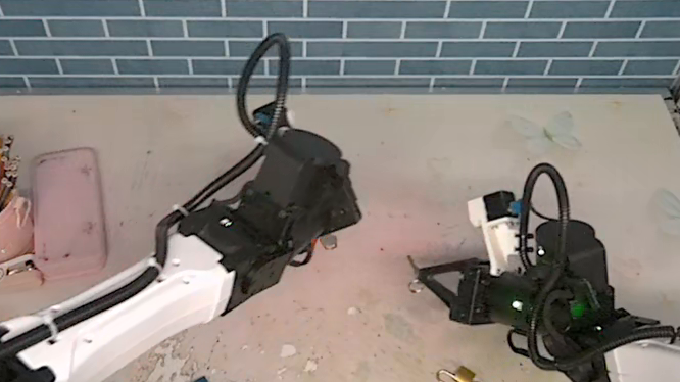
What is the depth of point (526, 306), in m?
0.78
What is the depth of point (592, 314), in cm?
73.2
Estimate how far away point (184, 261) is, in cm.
58.1
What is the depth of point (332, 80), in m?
1.27
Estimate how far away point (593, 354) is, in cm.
68.4
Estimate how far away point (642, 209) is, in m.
1.10
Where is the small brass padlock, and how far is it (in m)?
(462, 375), 0.926 m
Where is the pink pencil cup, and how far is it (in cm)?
(5, 236), 98.5 cm
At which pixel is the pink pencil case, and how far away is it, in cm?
(65, 182), 110.0 cm
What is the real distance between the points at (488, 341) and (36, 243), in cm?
61.4
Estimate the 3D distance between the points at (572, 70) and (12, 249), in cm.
90.8
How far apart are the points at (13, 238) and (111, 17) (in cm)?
37.7
